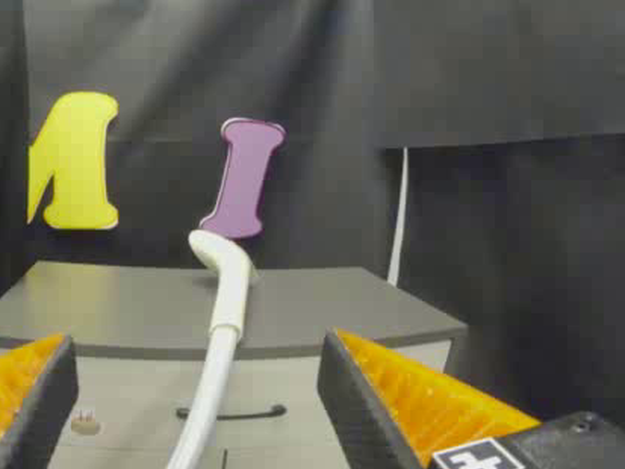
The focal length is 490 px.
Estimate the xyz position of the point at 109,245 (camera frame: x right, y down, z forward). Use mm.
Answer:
(-401, 35, 920)

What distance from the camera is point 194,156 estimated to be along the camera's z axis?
0.939m

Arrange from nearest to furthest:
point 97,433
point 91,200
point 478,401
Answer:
point 478,401 → point 97,433 → point 91,200

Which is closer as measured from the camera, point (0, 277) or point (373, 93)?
point (0, 277)

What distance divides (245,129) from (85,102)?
0.333 meters

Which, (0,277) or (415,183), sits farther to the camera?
(415,183)

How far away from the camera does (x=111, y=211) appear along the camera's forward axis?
90.4 centimetres

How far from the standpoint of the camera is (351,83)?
1.047 meters

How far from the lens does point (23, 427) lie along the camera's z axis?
0.090 m

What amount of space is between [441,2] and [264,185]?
58.7 centimetres

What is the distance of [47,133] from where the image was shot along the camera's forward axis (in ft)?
2.708

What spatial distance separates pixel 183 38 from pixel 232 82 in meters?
0.145

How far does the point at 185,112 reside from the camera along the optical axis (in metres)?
0.916

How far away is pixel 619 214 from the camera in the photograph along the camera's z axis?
2.283 feet

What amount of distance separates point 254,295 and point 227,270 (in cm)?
9.5

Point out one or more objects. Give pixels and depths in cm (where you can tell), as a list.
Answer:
- hose (192,447)
- grey cabinet (147,307): 55.8 cm

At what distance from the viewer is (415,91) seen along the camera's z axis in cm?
99.6

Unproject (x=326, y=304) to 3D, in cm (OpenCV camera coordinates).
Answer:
(2.0, 10.4, 62.1)
